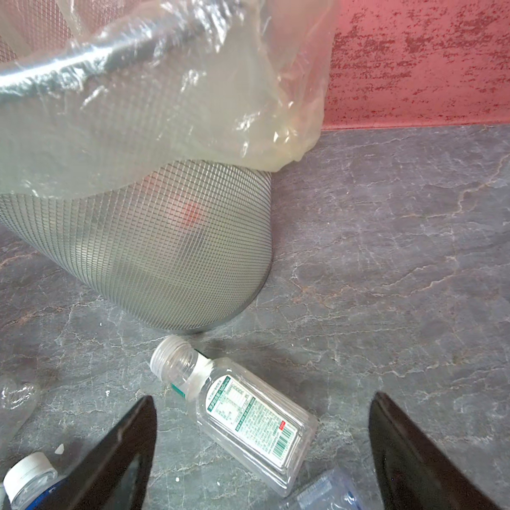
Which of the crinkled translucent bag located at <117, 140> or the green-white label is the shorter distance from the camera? The crinkled translucent bag.
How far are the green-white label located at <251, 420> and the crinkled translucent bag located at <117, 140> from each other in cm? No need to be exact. 21 cm.
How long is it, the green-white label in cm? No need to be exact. 8 cm.
